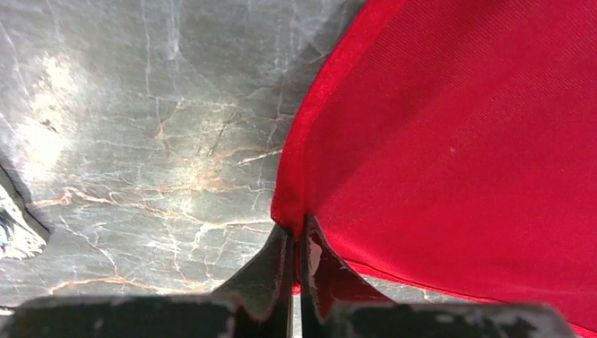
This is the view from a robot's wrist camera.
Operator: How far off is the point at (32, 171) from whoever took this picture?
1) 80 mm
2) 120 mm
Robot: 2
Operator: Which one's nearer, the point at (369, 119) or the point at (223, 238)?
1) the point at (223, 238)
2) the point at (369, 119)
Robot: 2
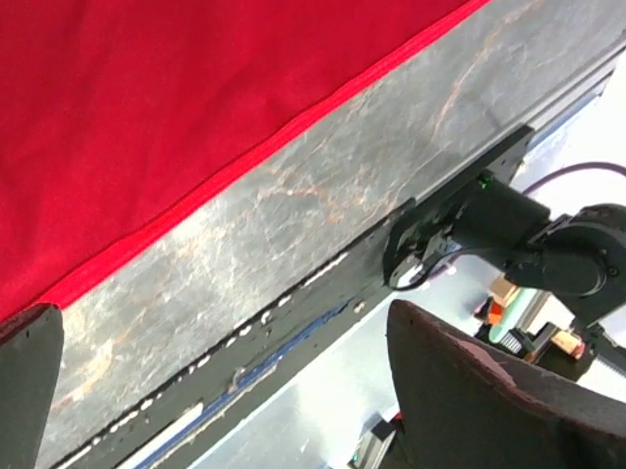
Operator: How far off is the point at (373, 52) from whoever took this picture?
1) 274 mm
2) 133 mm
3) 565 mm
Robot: 1
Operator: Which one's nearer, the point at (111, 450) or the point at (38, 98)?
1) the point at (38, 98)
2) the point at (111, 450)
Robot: 1
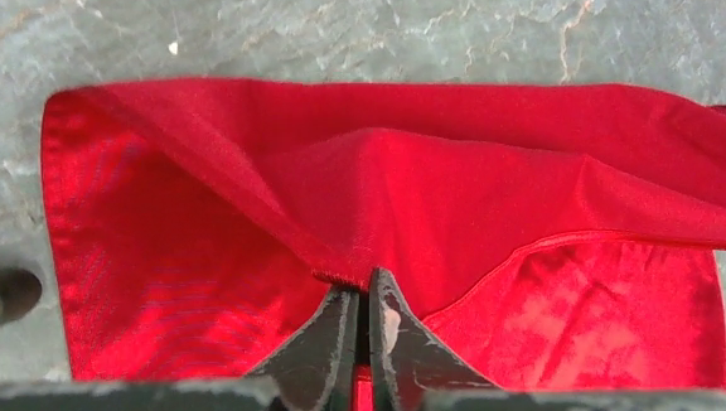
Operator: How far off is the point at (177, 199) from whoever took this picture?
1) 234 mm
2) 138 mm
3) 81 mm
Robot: 1
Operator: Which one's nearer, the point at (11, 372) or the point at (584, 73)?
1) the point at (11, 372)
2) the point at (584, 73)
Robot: 1
